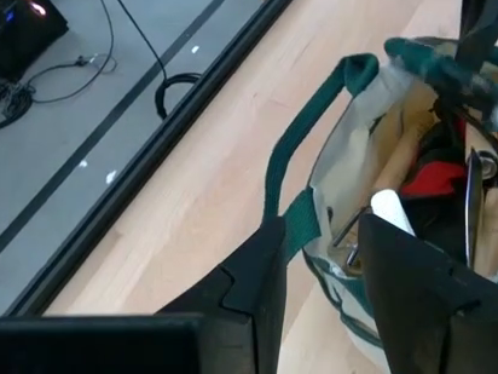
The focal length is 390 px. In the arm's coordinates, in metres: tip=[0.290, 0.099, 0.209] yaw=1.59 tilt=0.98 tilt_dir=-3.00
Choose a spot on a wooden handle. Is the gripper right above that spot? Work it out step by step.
Wooden handle: at (398, 166)
Spot straight below the gripper: (351, 356)
Error right in the image ≈ 0.041 m
Error up in the image ≈ 0.083 m
Image right, in the arm's axes = (cos(yaw), sin(yaw)) = (cos(1.59), sin(1.59)) = (-0.019, 1.000)
Image up, in the arm's axes = (-sin(yaw), cos(yaw)) = (-1.000, -0.019)
Move = error right · image right + error up · image up = 0.041 · (-0.019, 1.000) + 0.083 · (-1.000, -0.019) = (-0.084, 0.039) m
Target = tip + move = (0.290, 0.099) + (-0.084, 0.039) = (0.206, 0.138) m
Distance to move = √((-0.084)² + 0.039²) = 0.093 m
Lined up (within 0.02 m)? 0.093 ≥ 0.02, so no
